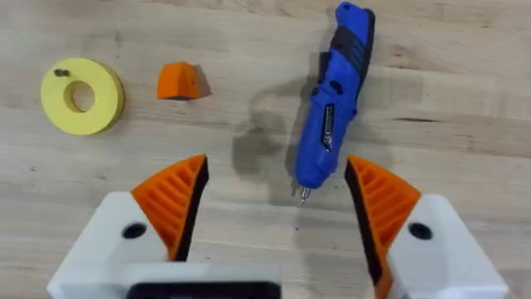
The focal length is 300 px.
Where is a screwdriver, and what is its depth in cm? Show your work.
Position in the image: (343, 62)
Edge pixels: (310, 99), (356, 111)
Size in the image = sqrt((356 - 310)^2 + (111 - 99)^2) = 48 px
Actual size ≈ 5.2 cm
Distance = focal length * actual size / size in the image = 300 * 5.2 / 48 = 32.5 cm
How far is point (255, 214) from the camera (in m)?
0.381
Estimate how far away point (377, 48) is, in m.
0.355
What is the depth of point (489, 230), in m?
0.381
